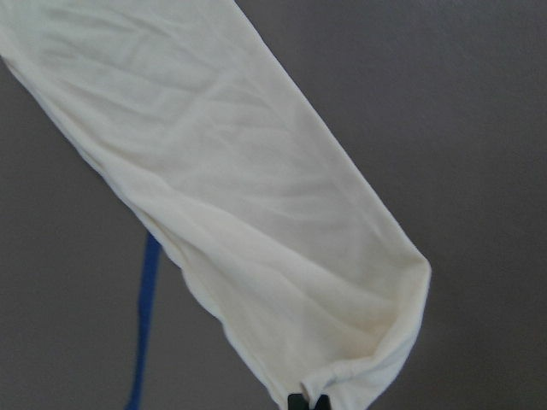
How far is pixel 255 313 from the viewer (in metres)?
0.215

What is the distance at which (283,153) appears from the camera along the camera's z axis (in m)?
0.212

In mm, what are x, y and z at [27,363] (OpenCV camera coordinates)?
(-160, 103, 255)

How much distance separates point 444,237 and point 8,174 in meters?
0.269

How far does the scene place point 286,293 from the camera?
210 millimetres

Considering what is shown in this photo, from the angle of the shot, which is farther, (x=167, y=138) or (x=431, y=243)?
(x=167, y=138)

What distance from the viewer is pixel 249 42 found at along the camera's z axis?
0.713 ft

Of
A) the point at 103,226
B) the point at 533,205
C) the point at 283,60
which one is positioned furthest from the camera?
the point at 103,226

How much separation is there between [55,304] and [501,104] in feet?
0.906

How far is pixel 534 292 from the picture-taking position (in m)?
0.182

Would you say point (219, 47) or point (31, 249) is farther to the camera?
point (31, 249)

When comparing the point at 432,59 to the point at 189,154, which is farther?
the point at 189,154

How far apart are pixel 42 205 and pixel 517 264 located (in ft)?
0.892

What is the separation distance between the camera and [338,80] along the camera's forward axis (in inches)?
8.09

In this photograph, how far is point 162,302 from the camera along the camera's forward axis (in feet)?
0.754

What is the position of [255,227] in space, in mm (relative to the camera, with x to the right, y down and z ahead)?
(-10, 13, 215)

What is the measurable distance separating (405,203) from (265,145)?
0.079m

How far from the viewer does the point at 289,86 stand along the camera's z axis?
0.212 metres

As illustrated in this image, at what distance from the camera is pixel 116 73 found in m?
0.239

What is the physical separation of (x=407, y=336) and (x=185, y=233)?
0.128 meters

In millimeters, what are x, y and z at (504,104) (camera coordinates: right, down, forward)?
(108, -47, 186)

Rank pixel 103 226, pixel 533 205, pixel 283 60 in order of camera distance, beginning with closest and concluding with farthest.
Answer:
pixel 533 205
pixel 283 60
pixel 103 226

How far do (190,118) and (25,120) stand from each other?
118mm
